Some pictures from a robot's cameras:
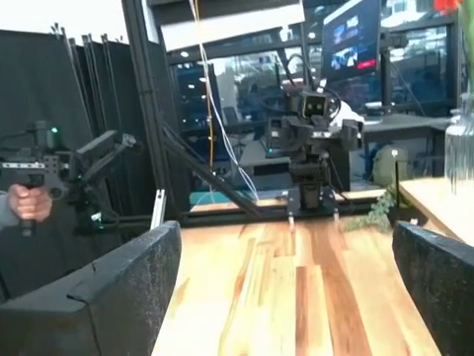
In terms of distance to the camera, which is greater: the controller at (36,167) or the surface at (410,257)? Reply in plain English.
I think the controller at (36,167).

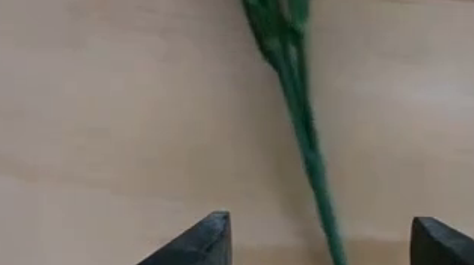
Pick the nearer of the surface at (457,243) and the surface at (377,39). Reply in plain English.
Looks like the surface at (457,243).

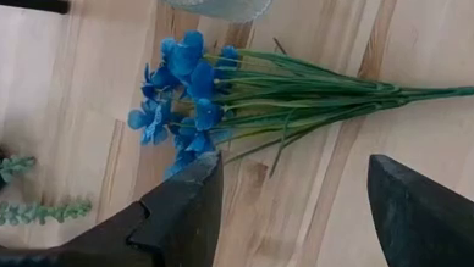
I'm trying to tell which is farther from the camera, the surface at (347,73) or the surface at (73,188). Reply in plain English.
the surface at (73,188)

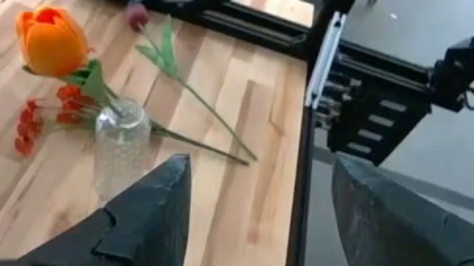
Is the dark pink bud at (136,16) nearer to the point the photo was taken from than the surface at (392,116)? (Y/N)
Y

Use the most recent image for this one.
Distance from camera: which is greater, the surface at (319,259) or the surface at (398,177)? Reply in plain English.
The surface at (398,177).

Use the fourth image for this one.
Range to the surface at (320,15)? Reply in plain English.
I'd say 66.7 centimeters.

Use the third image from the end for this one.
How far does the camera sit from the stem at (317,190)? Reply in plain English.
Close to 16.2 centimeters.

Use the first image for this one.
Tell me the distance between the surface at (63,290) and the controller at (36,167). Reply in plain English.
About 58.9 centimeters, straight-line.

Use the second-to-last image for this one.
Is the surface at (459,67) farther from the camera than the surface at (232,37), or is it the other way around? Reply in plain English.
The surface at (232,37), by depth.

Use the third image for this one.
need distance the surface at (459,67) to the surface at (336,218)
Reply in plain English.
14.1 centimeters

